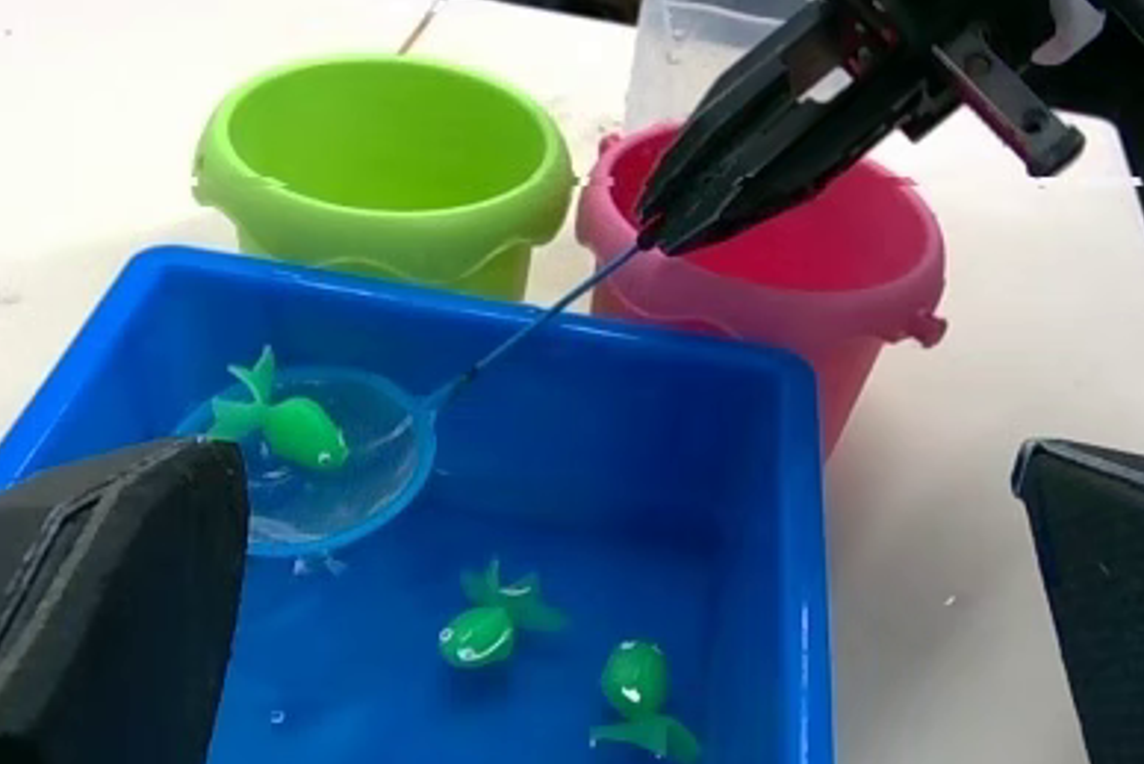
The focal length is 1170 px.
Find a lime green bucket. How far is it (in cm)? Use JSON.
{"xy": [372, 166], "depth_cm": 40.5}
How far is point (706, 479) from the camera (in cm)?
33.1
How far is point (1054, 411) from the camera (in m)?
0.448
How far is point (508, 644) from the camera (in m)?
0.310
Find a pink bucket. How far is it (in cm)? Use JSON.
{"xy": [827, 299], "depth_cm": 31.2}
